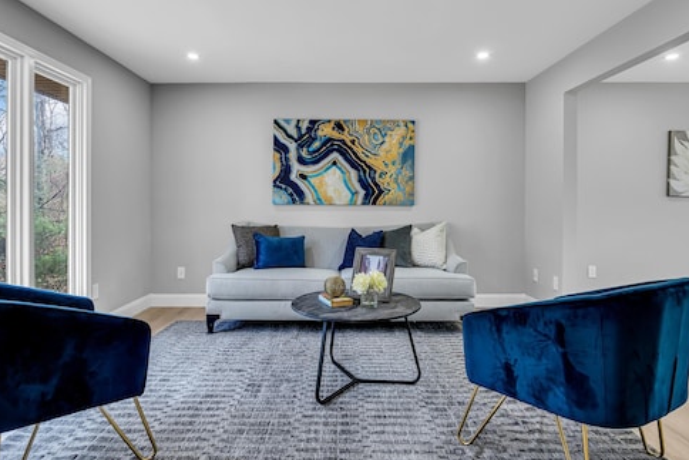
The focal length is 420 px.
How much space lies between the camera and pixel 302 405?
7.68 ft

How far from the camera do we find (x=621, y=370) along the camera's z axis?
4.96 feet

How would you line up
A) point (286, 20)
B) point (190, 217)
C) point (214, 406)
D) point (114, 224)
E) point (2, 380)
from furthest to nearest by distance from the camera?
point (190, 217) → point (114, 224) → point (286, 20) → point (214, 406) → point (2, 380)

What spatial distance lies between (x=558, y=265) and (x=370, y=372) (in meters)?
2.14

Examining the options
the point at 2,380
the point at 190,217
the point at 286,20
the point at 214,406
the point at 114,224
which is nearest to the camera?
the point at 2,380

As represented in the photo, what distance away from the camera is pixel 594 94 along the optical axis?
4.45 metres

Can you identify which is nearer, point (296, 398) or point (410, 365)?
point (296, 398)

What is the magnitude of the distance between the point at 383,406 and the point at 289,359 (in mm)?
908

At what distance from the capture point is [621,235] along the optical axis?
4.53 m

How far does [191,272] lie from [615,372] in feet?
13.1

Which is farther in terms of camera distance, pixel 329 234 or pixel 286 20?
pixel 329 234

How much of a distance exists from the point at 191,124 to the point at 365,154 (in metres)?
1.89

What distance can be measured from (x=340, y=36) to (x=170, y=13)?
3.96 ft

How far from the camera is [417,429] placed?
2111 millimetres

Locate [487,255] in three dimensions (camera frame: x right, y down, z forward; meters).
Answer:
(1.52, 0.26, 4.57)

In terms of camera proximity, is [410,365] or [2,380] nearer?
[2,380]

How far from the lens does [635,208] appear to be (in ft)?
14.8

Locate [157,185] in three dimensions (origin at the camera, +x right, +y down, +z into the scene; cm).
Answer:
(-202, -48, 450)

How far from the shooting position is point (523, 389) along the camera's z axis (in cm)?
173

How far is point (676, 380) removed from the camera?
1661 millimetres

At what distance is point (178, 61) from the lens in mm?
3696

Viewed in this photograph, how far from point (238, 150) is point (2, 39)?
2246 mm

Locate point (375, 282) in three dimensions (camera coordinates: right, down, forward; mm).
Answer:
(180, 307, 2562)
